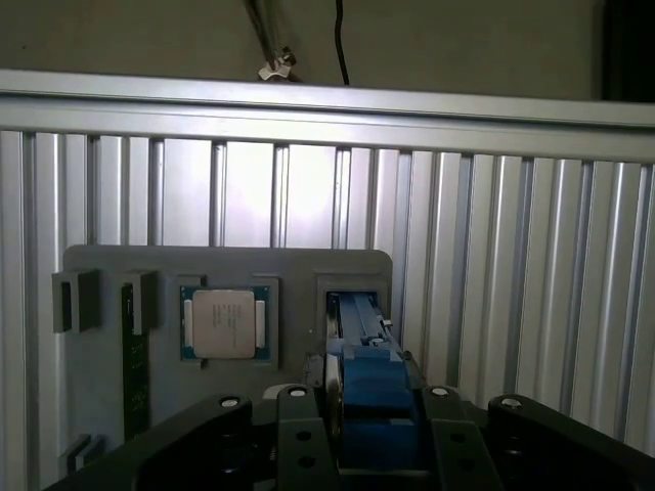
[request] Looking at this photo, would you say the small square chip seen at (222, 321) is nearer to the camera than the blue bracket seen at (374, 394)? Reply YES or NO.
[reply] NO
[request] Give the depth of pixel (489, 215) relative to the camera. Use metres. Tell me briefly.
[reply] About 0.260 m from the camera.
[request] Distance of pixel (291, 295) from camera < 0.51 m? Reply YES or NO.
[reply] YES
[request] What's the depth of pixel (587, 51) in this frame in metres? Tell me briefly.
[reply] Maybe 1.023 m.
